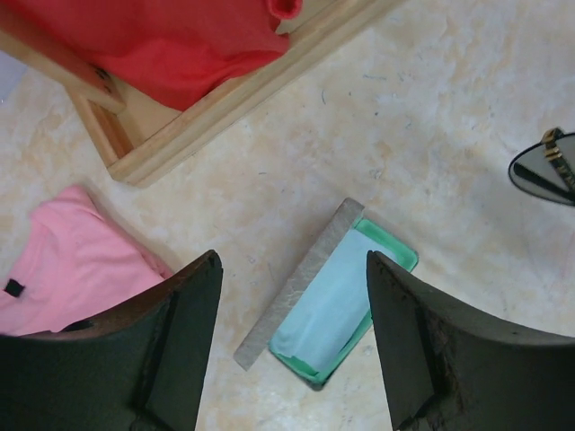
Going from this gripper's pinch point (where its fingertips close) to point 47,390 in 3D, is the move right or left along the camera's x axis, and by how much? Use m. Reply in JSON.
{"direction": "left", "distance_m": 0.037}

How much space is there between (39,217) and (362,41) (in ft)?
1.313

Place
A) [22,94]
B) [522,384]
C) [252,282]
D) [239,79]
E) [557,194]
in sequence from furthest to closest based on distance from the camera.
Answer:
1. [22,94]
2. [252,282]
3. [239,79]
4. [557,194]
5. [522,384]

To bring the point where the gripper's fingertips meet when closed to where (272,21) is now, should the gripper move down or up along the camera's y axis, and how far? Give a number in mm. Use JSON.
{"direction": "up", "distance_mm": 165}

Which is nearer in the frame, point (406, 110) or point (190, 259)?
point (406, 110)

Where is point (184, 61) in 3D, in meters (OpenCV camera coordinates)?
(-0.103, -0.148, 0.334)

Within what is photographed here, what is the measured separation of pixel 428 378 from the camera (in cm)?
8.1

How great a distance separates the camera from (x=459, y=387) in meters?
0.066

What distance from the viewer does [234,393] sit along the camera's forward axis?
355 mm

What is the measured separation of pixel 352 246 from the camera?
329mm

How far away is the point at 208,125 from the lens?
0.358 meters

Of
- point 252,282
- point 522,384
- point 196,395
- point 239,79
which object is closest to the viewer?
point 522,384

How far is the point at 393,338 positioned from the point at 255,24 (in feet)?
0.797

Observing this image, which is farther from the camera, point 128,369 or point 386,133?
point 386,133

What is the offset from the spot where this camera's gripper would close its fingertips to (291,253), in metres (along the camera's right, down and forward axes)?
(-0.002, 0.019, 0.209)

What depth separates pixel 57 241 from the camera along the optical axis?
387 mm

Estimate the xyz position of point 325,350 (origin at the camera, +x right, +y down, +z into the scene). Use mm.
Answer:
(32, 130, 338)

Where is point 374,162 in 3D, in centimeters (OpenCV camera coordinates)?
(8.2, -5.4, 35.2)

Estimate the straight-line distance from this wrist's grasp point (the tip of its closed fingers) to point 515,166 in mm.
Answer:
130

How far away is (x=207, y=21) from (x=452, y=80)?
0.237 meters

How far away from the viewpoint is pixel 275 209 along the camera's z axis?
0.366 m

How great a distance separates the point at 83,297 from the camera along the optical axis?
371mm

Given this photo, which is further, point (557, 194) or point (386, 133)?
point (386, 133)

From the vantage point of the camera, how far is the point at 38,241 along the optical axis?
0.394 m

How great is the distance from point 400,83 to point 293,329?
0.871 feet

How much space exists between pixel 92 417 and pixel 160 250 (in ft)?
1.127

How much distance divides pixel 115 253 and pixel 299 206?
8.00 inches
